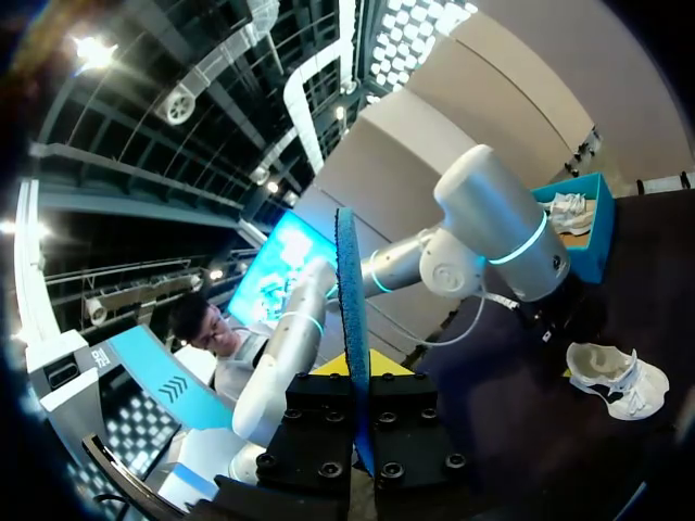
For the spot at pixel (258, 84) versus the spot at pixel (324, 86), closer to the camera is the spot at pixel (258, 84).
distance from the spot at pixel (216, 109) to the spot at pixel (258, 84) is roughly 116 cm
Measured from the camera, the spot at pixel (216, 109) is 344 cm away.
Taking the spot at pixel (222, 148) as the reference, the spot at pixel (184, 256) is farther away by 73 cm.
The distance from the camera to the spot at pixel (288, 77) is 366 cm.
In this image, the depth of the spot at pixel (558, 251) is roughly 19 cm.
